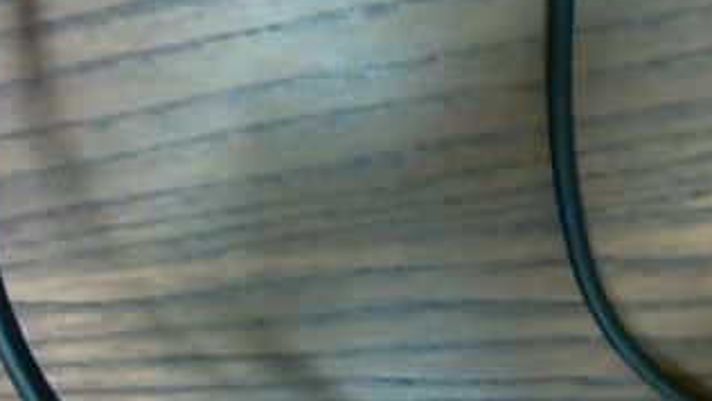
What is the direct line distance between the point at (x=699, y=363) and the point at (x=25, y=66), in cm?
14.8 cm
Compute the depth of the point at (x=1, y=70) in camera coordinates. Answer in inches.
6.0 in
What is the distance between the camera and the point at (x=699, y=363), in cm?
14.6 cm
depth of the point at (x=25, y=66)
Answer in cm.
15.2 cm
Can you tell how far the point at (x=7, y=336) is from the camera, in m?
0.133 m
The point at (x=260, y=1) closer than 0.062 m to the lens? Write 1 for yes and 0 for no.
0
